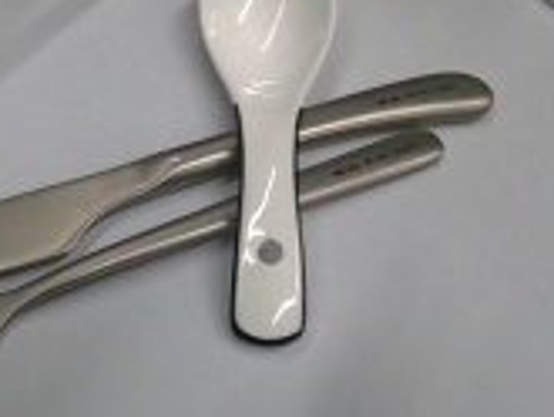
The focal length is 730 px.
distance camera the steel knife near (159, 176)
I need it in cm. Format: JSON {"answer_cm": 19.3}
What depth would a depth sensor at the camera report for the white ceramic spoon near (260, 119) (cm)? Format: JSON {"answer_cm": 20.0}
Which of the two, the point at (488, 179) or the point at (277, 240), is further from the camera? Format: JSON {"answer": "point at (488, 179)"}
Please determine how far apart the white ceramic spoon near (260, 119) and the steel knife near (159, 176) are. I need it in cm. Format: JSON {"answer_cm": 3.2}
